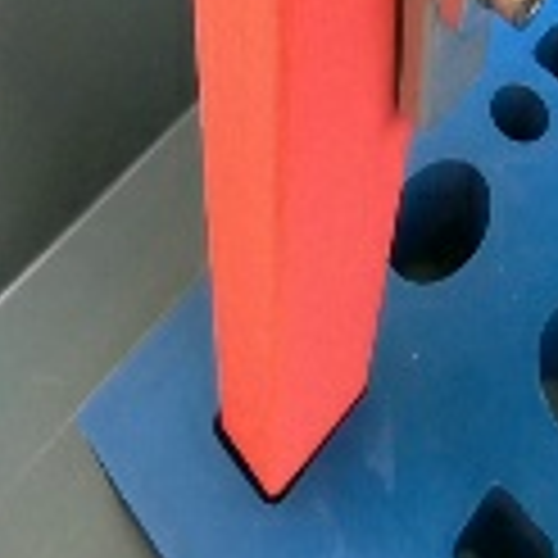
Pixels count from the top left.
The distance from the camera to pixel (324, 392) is 0.195 meters.
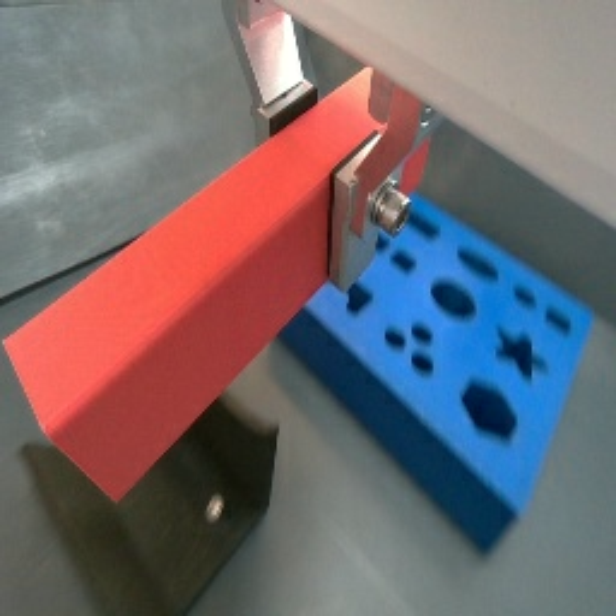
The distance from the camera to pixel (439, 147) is 0.531 meters.
